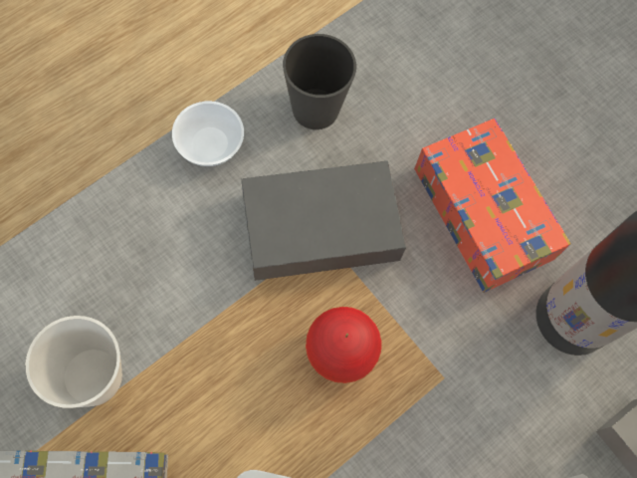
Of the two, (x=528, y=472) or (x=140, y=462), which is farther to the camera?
(x=528, y=472)

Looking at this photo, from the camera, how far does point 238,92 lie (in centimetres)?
98.7

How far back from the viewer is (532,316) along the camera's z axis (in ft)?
2.973

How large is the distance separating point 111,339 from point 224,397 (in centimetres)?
14.4

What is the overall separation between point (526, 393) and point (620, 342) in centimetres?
12.9

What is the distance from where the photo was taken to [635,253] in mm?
672

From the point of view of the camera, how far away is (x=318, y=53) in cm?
93.1

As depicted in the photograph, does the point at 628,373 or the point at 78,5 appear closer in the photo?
the point at 628,373

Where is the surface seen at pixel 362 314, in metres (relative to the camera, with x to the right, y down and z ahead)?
(0.047, 0.080, 0.835)

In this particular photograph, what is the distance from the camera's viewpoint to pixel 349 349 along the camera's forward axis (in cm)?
80.7

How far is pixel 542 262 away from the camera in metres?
0.907

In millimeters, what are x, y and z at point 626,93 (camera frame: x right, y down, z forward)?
(396, -188, 1015)

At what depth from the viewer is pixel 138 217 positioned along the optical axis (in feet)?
3.030

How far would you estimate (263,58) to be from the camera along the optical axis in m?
1.874

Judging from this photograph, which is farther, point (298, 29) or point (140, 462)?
point (298, 29)

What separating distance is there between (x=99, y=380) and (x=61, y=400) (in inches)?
2.59

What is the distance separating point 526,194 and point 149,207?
0.436m
